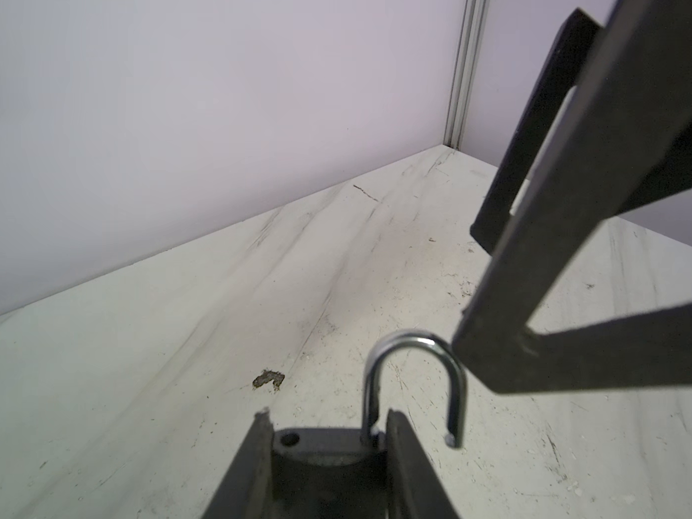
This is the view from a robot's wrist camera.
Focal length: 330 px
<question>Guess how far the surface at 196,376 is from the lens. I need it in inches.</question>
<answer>13.6 in</answer>
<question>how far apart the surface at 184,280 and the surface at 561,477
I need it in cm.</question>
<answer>44.6 cm</answer>
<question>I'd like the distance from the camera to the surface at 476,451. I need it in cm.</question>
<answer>29.8 cm</answer>
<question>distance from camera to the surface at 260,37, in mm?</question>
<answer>454 mm</answer>
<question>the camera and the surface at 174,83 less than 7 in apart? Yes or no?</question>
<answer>no</answer>
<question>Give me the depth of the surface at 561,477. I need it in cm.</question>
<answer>28.4 cm</answer>
